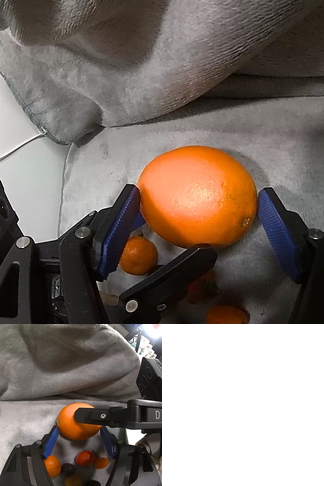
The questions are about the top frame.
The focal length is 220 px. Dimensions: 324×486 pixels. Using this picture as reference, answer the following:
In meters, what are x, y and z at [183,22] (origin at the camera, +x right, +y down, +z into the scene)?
(0.008, -0.065, 0.086)

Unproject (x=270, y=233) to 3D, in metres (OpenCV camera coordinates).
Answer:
(0.052, 0.037, 0.094)

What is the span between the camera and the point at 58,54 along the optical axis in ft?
0.561

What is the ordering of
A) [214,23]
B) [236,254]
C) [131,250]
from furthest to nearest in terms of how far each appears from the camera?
[131,250] → [236,254] → [214,23]

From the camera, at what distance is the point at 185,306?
0.156 m

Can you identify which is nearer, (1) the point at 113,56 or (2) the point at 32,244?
(2) the point at 32,244

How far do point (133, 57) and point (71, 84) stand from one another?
10.4 centimetres

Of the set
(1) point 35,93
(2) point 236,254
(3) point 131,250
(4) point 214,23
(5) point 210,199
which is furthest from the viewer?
(1) point 35,93

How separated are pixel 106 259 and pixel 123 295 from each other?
0.031m

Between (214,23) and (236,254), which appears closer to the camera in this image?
(214,23)

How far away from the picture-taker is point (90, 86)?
19.6 centimetres

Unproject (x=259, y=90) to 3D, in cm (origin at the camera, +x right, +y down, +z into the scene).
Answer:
(7.1, -5.2, 14.0)

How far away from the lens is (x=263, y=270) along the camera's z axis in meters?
0.120

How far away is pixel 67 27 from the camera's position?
94mm

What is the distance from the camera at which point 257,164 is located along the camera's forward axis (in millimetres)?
136

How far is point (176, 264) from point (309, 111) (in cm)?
12.2

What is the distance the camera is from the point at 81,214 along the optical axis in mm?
293

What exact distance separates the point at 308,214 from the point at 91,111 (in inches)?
9.39

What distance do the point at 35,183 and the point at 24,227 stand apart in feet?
0.270

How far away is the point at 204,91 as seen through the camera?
130 mm

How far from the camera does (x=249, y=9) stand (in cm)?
5.9

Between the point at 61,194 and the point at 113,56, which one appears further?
the point at 61,194

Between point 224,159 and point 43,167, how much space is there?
12.78 inches
